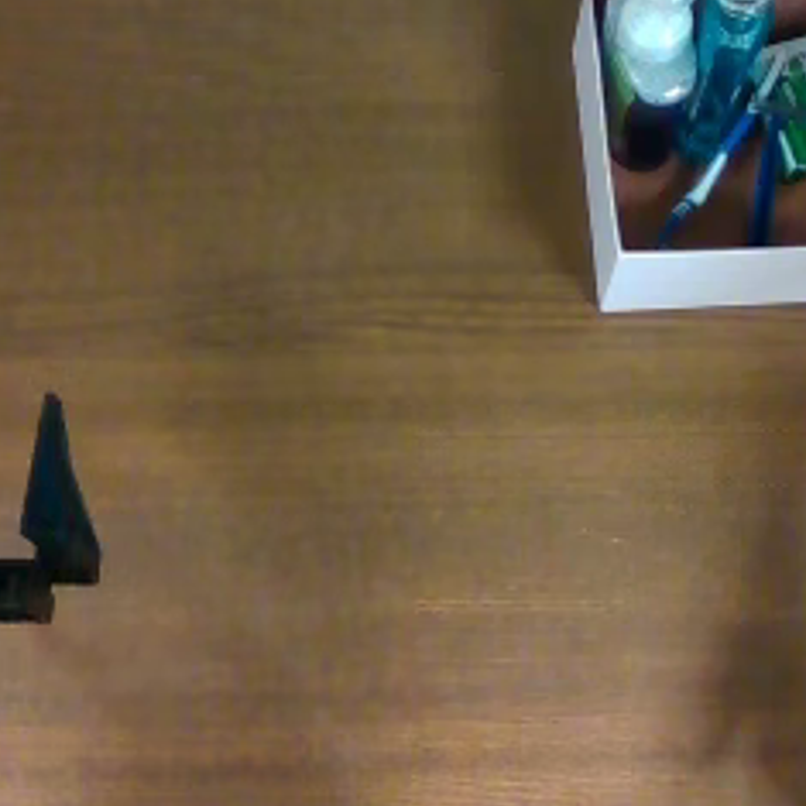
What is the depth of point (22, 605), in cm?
68.1
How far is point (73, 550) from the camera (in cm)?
69.9
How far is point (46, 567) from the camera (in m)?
0.71
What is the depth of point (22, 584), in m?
0.68
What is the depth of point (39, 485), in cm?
69.7
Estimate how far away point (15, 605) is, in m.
0.68
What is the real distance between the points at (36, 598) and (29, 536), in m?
0.05
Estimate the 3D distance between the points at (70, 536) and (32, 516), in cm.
1.9
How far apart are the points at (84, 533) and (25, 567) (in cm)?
3.0
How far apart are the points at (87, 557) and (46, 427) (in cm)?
6.2
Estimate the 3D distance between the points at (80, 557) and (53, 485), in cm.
3.6
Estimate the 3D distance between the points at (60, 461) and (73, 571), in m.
0.05
